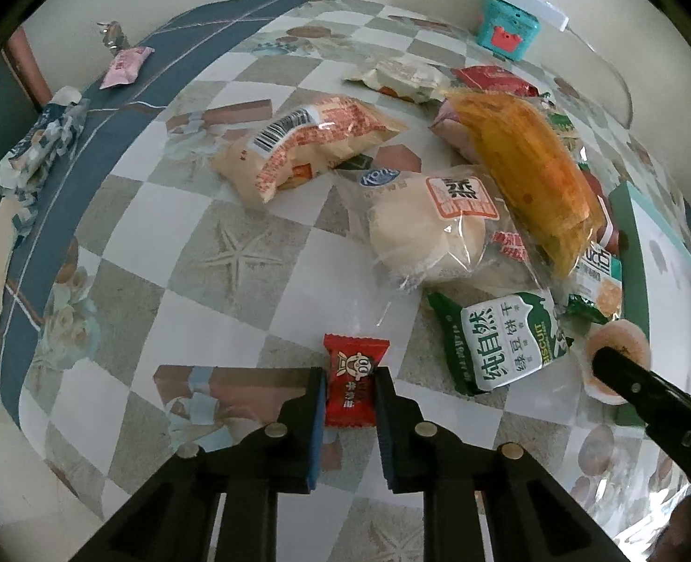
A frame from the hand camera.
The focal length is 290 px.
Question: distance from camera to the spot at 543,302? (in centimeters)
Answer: 12.0

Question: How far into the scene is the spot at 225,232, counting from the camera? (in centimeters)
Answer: 14.9

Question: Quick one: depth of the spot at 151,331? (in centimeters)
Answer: 12.8

